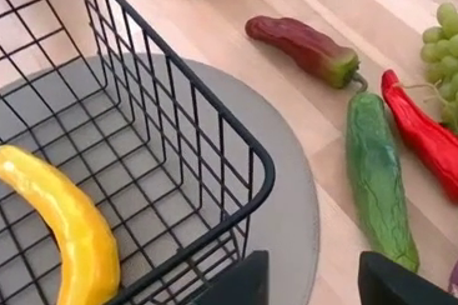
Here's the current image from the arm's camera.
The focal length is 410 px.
(1) Trimming the image upward from its lower edge, which of the dark red pepper near (328, 60) or the cucumber is the first to be trimmed off?
Solution: The cucumber
(2) As seen from the camera, a string stretched from the gripper to the cucumber would run in which direction, left or right?
Solution: Right
